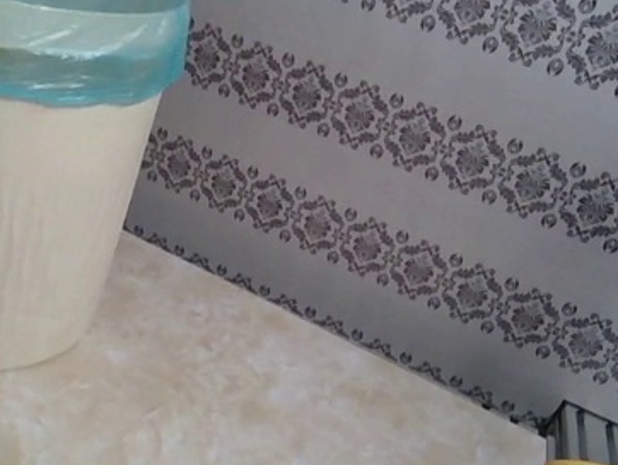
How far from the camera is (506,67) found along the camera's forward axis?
64.8cm

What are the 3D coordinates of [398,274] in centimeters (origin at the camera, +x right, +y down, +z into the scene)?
(9.5, 4.6, 75.5)

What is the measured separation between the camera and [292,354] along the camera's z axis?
66.4cm

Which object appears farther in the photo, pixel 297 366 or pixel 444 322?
pixel 444 322

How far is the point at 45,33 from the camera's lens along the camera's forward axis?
368mm

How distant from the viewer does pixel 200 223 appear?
2.648ft

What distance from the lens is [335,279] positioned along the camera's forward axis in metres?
0.780

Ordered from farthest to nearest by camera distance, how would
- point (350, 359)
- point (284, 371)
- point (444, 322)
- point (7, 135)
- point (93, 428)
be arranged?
point (444, 322), point (350, 359), point (284, 371), point (93, 428), point (7, 135)

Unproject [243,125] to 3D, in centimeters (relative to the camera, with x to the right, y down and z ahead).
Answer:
(-7.4, -11.8, 74.5)

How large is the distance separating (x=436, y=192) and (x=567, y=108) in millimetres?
141

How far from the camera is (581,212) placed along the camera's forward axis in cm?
67.6

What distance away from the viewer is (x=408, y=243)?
73.8 centimetres

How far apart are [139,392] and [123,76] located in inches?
10.57

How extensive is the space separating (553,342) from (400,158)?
24.7 centimetres

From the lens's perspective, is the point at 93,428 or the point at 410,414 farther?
the point at 410,414

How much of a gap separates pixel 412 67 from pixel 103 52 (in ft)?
1.172

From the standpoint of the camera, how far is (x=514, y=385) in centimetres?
76.1

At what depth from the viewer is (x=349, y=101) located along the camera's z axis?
0.701 m

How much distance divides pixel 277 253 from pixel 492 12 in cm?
33.7

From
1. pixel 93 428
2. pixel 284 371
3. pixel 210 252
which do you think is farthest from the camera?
pixel 210 252

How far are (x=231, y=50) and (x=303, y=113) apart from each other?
10.3 centimetres

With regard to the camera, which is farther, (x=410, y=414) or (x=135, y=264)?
(x=135, y=264)

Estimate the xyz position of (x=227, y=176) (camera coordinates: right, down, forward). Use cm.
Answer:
(-9.4, -6.4, 77.3)
